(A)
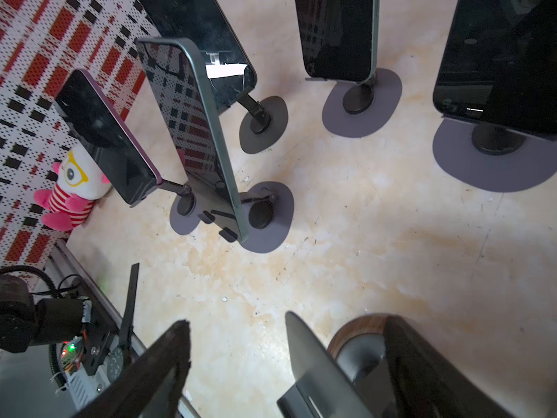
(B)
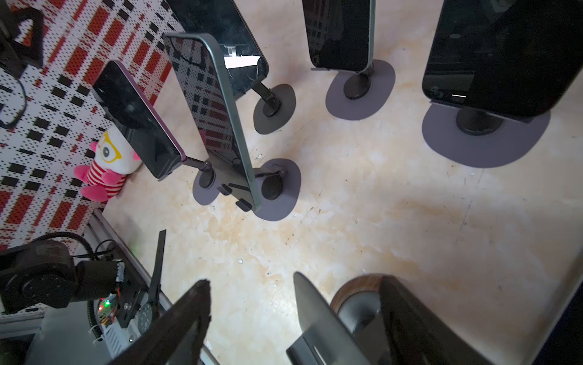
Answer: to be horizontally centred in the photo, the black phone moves right.
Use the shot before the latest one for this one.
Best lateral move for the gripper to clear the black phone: right.
